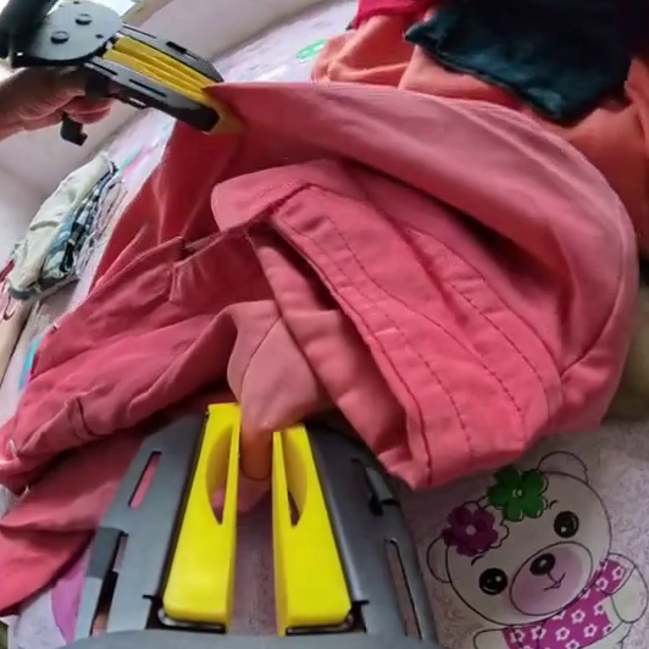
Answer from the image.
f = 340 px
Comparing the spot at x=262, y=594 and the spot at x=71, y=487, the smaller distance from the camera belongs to the spot at x=262, y=594.
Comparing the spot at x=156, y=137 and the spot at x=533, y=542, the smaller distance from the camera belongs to the spot at x=533, y=542.
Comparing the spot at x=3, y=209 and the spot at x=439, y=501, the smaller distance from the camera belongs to the spot at x=439, y=501.
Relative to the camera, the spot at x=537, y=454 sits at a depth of 0.205 metres.
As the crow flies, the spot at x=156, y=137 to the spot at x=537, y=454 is 1.371 metres.
